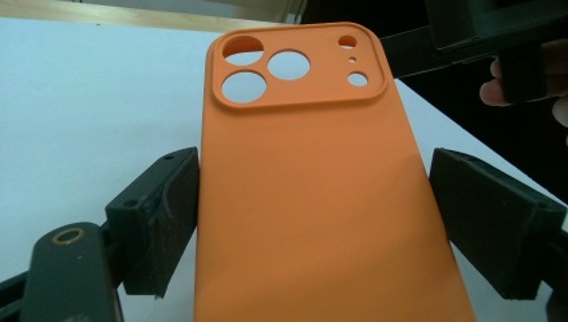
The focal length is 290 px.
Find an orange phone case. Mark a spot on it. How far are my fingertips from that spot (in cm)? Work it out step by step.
Where the fingertips would meet: at (310, 177), depth: about 11.2 cm
Orange phone case: at (324, 248), depth: about 7.4 cm
Ahead = object depth - fingertip depth = 7.4 - 11.2 = -3.8 cm
Right of the fingertips: about 0.0 cm
Down from the fingertips: about 1.6 cm
Distance = sqrt(ahead^2 + right^2 + down^2) = sqrt((-3.8)^2 + 0.0^2 + 1.6^2) = 4.1 cm
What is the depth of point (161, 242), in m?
0.068
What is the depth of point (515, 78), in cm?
17.5
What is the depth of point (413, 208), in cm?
7.9
